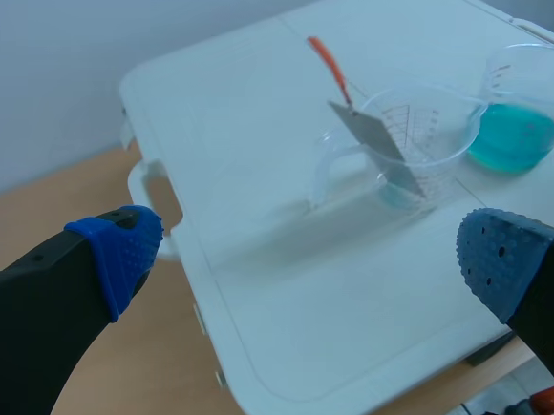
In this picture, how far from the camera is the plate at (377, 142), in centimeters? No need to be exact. 30
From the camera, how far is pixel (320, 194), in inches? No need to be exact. 15
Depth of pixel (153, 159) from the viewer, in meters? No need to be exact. 0.43
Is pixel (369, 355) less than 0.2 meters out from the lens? no
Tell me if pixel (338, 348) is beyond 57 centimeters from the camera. no
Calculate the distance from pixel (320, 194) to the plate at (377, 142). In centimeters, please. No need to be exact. 10
